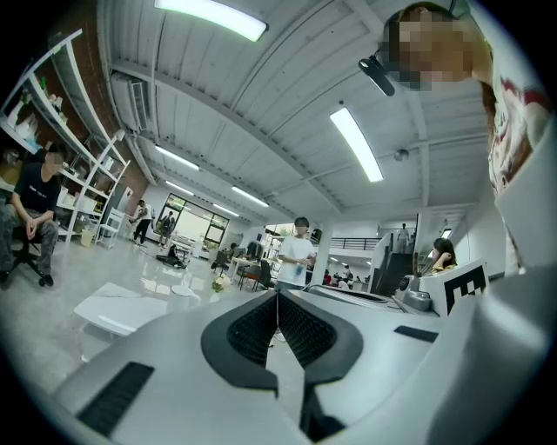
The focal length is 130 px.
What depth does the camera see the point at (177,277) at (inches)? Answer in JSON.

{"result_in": 96.6}

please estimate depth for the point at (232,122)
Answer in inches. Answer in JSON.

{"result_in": 65.0}

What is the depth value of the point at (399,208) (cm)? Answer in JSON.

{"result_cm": 244.5}

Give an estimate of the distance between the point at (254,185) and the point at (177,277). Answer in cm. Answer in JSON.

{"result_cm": 316.8}

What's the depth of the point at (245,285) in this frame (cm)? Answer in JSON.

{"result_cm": 391.8}

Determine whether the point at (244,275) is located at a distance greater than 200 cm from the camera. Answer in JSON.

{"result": true}

